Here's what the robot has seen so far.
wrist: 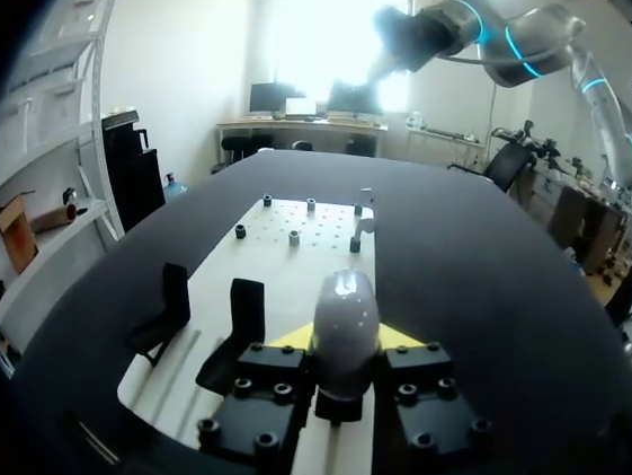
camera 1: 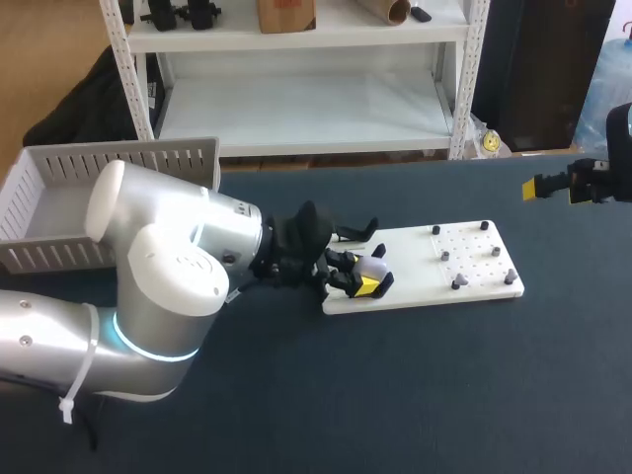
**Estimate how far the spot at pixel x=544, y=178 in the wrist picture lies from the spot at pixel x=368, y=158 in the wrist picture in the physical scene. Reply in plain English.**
approx 160.7 cm

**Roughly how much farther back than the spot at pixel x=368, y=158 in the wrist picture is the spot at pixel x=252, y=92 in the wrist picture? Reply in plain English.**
175.5 cm farther.

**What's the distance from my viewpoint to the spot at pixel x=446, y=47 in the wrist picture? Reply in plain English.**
Around 21.3 cm.

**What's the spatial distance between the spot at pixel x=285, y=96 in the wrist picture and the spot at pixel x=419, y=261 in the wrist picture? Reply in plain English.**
roughly 270.2 cm

